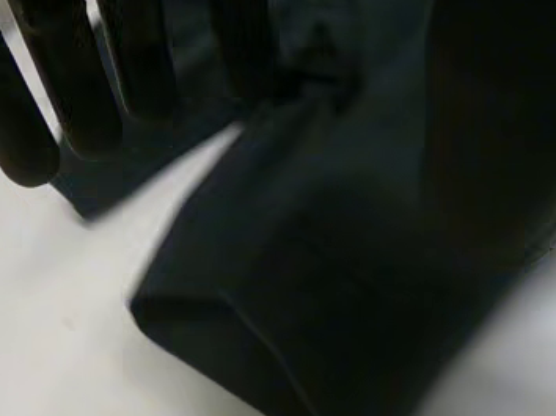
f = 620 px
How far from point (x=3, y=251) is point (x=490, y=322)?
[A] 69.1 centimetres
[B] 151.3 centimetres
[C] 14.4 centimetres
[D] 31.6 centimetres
D

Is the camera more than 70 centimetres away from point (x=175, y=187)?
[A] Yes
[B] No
B

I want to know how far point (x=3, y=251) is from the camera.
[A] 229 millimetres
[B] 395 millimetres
B

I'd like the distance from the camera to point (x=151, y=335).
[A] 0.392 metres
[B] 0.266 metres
B

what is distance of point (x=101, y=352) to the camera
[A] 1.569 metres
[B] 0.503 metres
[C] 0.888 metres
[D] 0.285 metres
D

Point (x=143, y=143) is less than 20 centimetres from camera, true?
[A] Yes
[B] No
B

